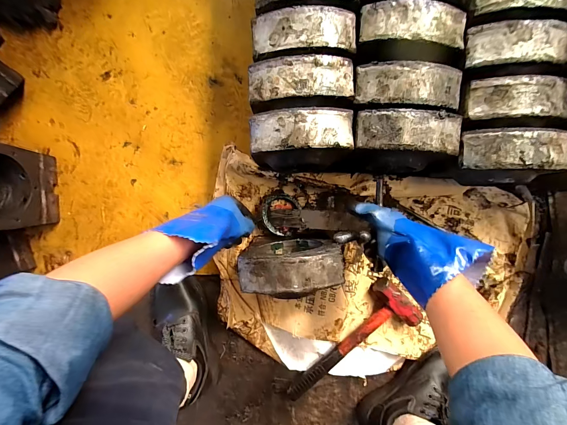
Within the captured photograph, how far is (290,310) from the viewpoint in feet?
1.881

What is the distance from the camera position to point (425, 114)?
0.399m

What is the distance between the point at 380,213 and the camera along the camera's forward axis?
16.81 inches

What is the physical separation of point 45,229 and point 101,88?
1.125ft

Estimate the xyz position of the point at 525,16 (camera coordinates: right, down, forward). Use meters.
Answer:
(0.350, -0.283, 0.392)

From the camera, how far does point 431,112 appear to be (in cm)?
40.0

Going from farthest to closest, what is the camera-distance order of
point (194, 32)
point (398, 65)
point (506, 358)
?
1. point (194, 32)
2. point (398, 65)
3. point (506, 358)

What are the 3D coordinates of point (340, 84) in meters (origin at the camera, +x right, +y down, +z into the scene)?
(0.086, -0.193, 0.408)

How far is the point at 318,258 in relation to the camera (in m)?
0.410

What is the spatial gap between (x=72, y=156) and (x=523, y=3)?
861 mm

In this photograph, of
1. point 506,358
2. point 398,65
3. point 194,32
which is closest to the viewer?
point 506,358

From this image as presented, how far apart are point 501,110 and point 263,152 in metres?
0.362

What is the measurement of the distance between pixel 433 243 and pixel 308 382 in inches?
16.18

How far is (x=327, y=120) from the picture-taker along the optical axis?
0.401 meters

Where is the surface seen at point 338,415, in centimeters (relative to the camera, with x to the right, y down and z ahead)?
(12.3, 45.4, 60.6)

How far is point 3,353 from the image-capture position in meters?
0.169

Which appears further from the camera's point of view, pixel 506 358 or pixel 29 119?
pixel 29 119

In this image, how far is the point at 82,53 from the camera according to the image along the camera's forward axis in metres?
0.579

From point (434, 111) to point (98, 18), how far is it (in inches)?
26.99

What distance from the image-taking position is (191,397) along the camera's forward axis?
0.503 metres

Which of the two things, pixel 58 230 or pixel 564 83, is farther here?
pixel 58 230

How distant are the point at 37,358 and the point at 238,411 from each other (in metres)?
0.572

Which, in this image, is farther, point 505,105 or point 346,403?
point 346,403
